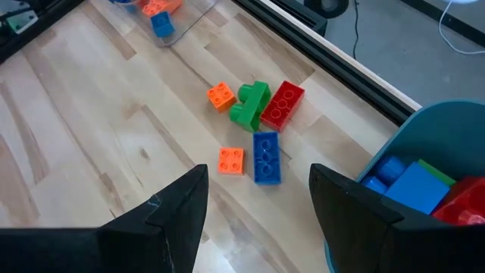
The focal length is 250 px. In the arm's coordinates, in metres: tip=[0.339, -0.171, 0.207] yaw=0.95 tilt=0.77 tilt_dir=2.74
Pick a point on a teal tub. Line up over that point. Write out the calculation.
Teal tub: pixel (439, 136)
Going straight down, the gripper lands at: (285, 213)
Gap right in the image ≈ 0.153 m
Gap up in the image ≈ 0.063 m
Image right, in the arm's axes = (cos(yaw), sin(yaw)) = (cos(0.95), sin(0.95)) = (0.582, 0.813)
Image up, in the arm's axes = (-sin(yaw), cos(yaw)) = (-0.813, 0.582)
Move = gap right × image right + gap up × image up = 0.153 × (0.582, 0.813) + 0.063 × (-0.813, 0.582) = (0.038, 0.161) m
Target = tip + move = (0.339, -0.171) + (0.038, 0.161) = (0.377, -0.010) m
Length of the move = √(0.038² + 0.161²) = 0.165 m
Lined up before moving (within 0.02 m)? 0.165 ≥ 0.02, so no
